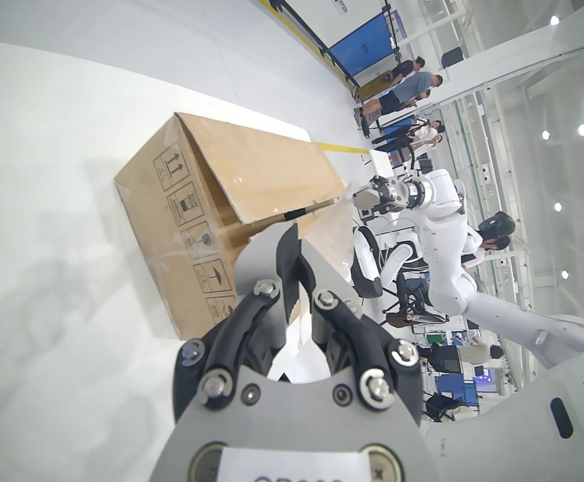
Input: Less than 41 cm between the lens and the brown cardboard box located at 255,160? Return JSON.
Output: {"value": true}
